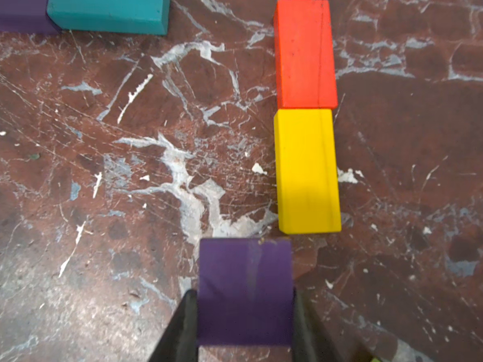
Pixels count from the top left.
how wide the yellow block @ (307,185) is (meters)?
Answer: Approximately 0.031 m
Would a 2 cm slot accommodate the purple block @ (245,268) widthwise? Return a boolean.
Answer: False
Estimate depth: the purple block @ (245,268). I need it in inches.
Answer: Approximately 3.5 in
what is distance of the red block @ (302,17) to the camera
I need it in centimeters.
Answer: Approximately 15.3 cm
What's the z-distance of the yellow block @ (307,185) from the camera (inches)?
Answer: Approximately 5.4 in
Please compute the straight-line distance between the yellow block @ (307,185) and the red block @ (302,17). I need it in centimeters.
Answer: Approximately 8.7 cm
